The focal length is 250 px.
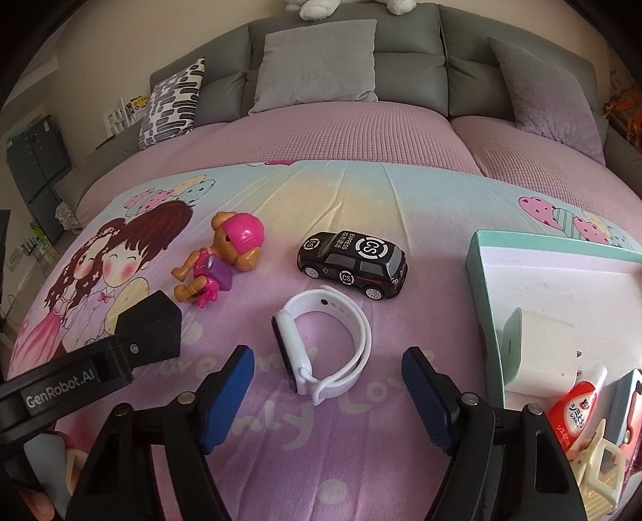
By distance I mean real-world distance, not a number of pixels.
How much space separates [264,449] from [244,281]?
4.47 inches

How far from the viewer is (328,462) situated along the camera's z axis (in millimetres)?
94

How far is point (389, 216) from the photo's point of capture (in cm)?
19.5

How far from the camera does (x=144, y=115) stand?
70.8 cm

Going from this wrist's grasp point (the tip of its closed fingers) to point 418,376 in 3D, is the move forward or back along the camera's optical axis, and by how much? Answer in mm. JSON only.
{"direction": "back", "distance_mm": 39}

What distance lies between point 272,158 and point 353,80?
0.450 meters

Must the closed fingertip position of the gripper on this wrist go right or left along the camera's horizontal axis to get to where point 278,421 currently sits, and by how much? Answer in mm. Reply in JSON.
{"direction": "left", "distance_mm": 25}

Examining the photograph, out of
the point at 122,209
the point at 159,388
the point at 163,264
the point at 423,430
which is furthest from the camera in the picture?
the point at 122,209

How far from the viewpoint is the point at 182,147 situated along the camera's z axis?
1.997 ft

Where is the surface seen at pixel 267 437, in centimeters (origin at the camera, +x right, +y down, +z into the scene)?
(-2.9, 7.8, 10.5)

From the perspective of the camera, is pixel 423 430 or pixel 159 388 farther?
pixel 159 388

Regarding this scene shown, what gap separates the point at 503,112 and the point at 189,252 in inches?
35.18

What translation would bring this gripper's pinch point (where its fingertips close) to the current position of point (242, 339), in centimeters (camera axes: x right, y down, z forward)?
(-5.2, -0.2, 1.4)

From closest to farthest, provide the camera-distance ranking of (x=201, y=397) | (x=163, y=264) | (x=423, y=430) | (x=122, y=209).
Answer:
(x=201, y=397)
(x=423, y=430)
(x=163, y=264)
(x=122, y=209)

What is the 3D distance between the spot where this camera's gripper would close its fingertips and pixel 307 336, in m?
0.017

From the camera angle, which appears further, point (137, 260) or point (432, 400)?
point (137, 260)

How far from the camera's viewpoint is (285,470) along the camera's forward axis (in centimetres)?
9.3

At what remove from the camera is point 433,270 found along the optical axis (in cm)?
15.5

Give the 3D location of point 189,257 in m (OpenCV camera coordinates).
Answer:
(-0.099, -0.019, 0.160)

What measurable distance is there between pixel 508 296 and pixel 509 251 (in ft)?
0.105

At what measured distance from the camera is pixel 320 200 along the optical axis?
22.1cm

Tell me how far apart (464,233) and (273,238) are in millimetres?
156

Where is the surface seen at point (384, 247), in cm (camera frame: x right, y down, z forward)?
(3.4, -2.1, 14.0)

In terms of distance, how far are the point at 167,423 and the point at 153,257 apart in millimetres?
208

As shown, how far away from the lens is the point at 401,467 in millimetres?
87

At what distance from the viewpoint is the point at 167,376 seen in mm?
129

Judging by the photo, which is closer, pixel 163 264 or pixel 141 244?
pixel 163 264
